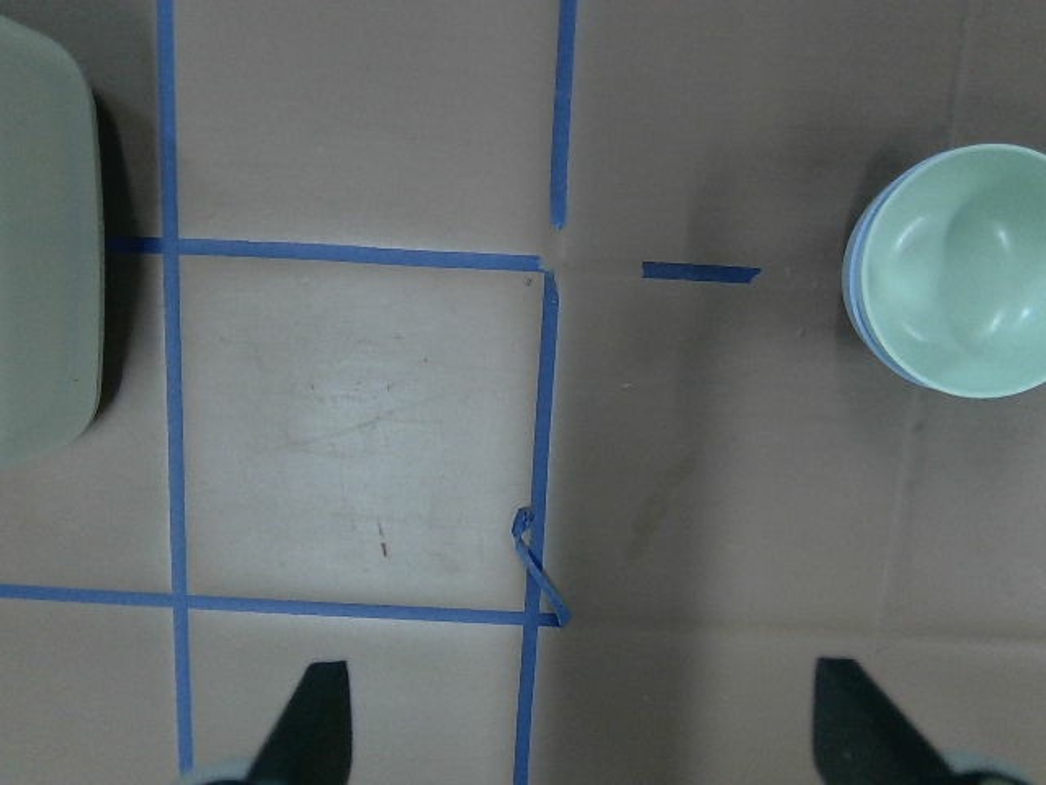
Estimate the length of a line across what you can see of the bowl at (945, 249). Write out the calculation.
True size ≈ 12.9 cm
Opposite edges: (944, 152), (944, 391)
Apparent size = 391 − 152 = 239 px
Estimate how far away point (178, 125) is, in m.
0.459
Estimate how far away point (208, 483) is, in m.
0.499
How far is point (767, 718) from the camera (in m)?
0.529
